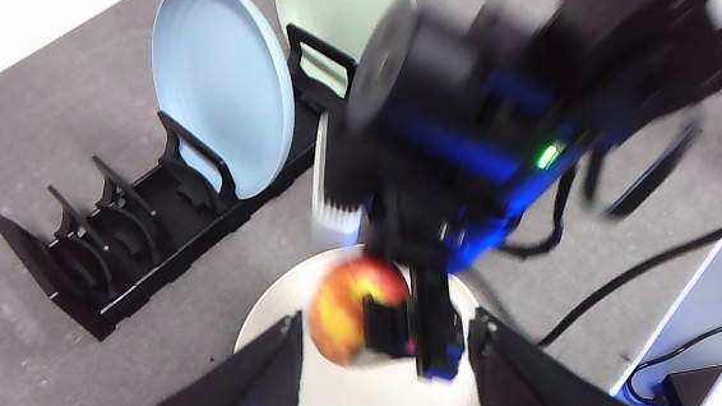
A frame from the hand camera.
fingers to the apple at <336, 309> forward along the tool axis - 0.13 m
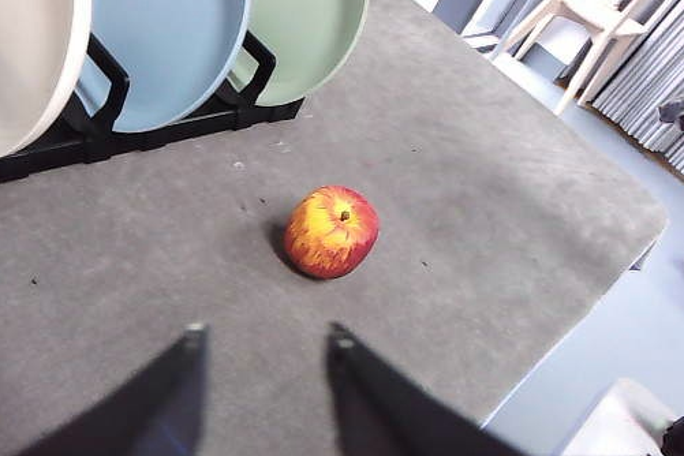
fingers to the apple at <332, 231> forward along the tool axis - 0.32 m
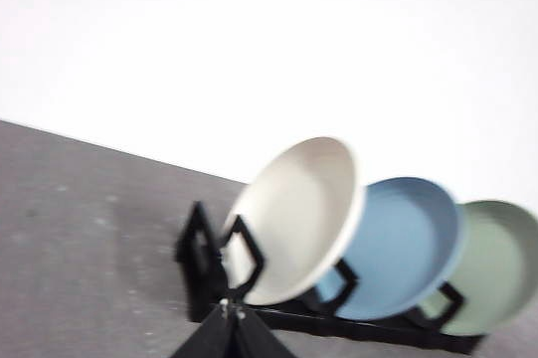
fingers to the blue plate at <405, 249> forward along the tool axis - 0.37 m
